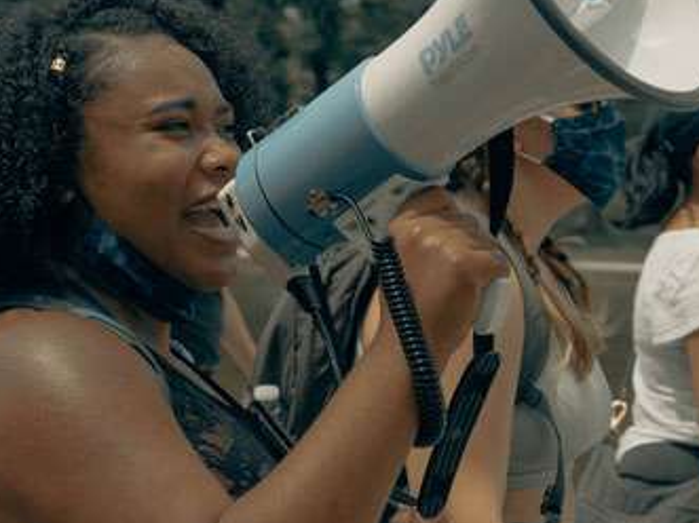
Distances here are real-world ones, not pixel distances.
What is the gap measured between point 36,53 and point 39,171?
0.44 feet

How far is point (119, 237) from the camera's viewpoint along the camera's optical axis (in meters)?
2.01

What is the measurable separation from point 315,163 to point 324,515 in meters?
0.32

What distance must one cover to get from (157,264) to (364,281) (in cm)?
30

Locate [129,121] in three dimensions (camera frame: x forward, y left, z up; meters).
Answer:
(2.01, 0.22, 0.14)

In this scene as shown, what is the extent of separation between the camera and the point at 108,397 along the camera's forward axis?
5.97 ft

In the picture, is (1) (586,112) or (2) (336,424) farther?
(1) (586,112)

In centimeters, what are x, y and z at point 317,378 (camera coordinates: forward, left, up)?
(299, 5, -17)

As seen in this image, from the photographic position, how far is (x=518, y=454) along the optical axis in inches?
116

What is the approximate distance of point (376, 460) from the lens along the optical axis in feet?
5.80

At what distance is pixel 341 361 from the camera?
2.16m

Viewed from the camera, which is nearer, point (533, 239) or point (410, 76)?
point (410, 76)

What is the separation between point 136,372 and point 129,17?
0.44 meters

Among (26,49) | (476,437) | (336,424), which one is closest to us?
(336,424)

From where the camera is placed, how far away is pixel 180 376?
6.50 feet

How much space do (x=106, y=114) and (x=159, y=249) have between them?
15 cm

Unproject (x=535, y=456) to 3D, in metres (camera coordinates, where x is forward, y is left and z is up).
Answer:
(2.95, -0.26, -0.28)

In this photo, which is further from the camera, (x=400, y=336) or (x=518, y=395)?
(x=518, y=395)

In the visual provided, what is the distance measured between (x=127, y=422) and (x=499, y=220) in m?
0.48

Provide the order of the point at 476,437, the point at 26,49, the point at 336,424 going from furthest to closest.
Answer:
the point at 476,437 → the point at 26,49 → the point at 336,424

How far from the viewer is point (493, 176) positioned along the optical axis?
6.88 feet

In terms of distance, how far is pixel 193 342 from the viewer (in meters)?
2.36

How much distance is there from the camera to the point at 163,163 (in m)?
1.99
